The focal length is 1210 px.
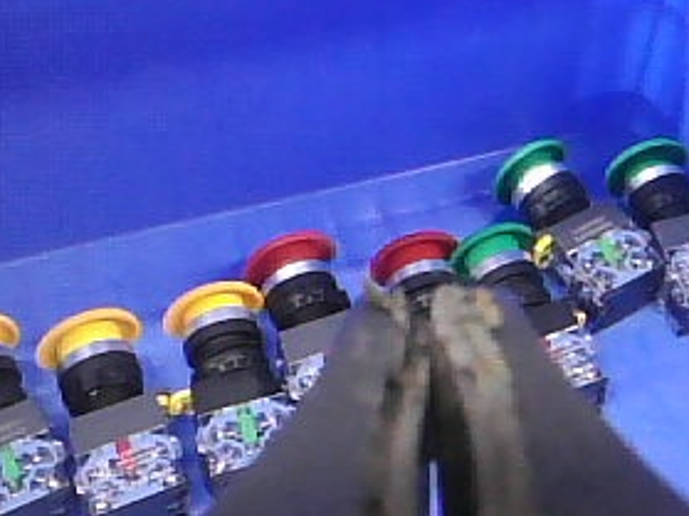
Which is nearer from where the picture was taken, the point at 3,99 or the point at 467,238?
the point at 3,99

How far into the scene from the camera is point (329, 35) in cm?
47.0

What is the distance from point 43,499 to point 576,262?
21.4cm

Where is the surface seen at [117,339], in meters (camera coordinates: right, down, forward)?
(-0.083, 0.029, 0.462)

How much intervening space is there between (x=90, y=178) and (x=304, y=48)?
0.102m

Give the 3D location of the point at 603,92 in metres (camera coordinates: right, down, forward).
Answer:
(0.118, -0.075, 0.541)

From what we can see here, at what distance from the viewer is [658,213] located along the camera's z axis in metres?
0.497

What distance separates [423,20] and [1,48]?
0.526ft

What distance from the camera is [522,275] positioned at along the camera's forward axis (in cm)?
47.9

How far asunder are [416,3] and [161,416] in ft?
0.596

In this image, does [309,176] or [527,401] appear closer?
[527,401]

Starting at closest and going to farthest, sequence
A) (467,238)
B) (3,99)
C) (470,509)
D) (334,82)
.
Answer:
(470,509) → (3,99) → (334,82) → (467,238)

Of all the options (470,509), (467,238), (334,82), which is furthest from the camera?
(467,238)

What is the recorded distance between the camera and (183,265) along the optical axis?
51.7 centimetres

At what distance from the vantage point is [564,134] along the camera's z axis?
1.821 feet

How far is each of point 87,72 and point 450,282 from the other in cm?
15.9

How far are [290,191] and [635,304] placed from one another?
0.511 ft

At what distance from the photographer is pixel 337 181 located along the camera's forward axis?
0.537 m

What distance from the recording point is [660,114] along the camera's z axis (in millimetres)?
536

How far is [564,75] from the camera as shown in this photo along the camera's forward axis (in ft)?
1.725

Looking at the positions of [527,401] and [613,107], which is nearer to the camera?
[527,401]

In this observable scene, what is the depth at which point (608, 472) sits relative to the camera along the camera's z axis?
0.080 m

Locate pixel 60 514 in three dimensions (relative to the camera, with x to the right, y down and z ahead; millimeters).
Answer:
(-96, 86, 439)
